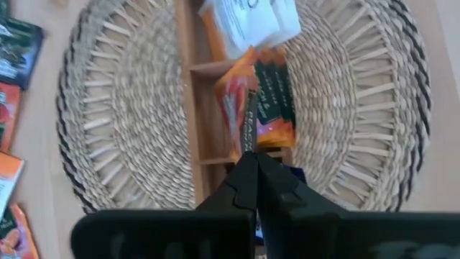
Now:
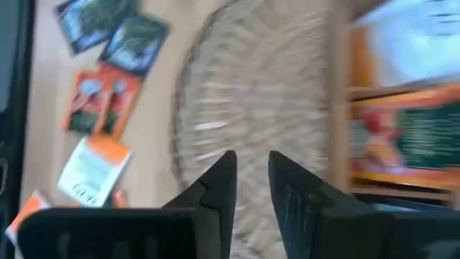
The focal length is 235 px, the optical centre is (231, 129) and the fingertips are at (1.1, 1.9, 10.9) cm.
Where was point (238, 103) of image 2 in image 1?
[118, 97]
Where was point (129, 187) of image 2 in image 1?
[26, 197]
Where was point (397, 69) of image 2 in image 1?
[235, 42]
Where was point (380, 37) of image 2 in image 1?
[219, 15]
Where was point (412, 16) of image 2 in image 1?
out of view
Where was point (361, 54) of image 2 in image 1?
[211, 33]
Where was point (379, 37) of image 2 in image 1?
[219, 15]
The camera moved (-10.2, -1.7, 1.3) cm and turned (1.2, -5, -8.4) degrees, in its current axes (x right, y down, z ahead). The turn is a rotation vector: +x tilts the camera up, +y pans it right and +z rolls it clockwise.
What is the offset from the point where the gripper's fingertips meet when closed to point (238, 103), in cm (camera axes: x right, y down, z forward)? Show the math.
Match in image 1: (118, 97)
Lens distortion: small
Without the rotation = (118, 97) rotated by (-1.2, 5, 8.4) degrees = (148, 89)
Shift in x = 148 - 238 = -90 px
Pixels from centre = 148 - 231 = -83 px
Depth = (focal length × move right - pixels from centre × move ahead) / shift = (235 × (-10.2) - (-83) × 1.3) / (-90) = (-2397 - (-107.9)) / (-90) = -2289.1 / (-90) = 25.4 cm
Right of the camera ≈ 0.9 cm
Down from the camera ≈ -2.9 cm
Offset = (right, down, depth) - fingertips = (0.9, -2.9, 25.4) - (1.1, 1.9, 10.9) = (-0.2, -4.8, 14.5) cm
Would closing now pinch that exact spot? no
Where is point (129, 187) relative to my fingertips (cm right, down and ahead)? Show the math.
Match in image 1: (26, 197)
Lens distortion: small
Without the rotation = (26, 197) rotated by (-1.2, 5, 8.4) degrees = (51, 170)
Shift in x = 51 - 129 = -78 px
Pixels from centre = 51 - 231 = -180 px
Depth = (focal length × move right - pixels from centre × move ahead) / shift = (235 × (-10.2) - (-180) × 1.3) / (-78) = (-2397 - (-234)) / (-78) = -2163 / (-78) = 27.7 cm
Right of the camera = (x - centre x) × depth / focal length = (129 - 231) × 27.7 / 235 = -12.0 cm
Down from the camera = (y - centre y) × depth / focal length = (187 - 129) × 27.7 / 235 = 6.8 cm
Offset = (right, down, depth) - fingertips = (-12.0, 6.8, 27.7) - (1.1, 1.9, 10.9) = (-13.1, 4.9, 16.8) cm
Would closing now pinch that exact spot? no
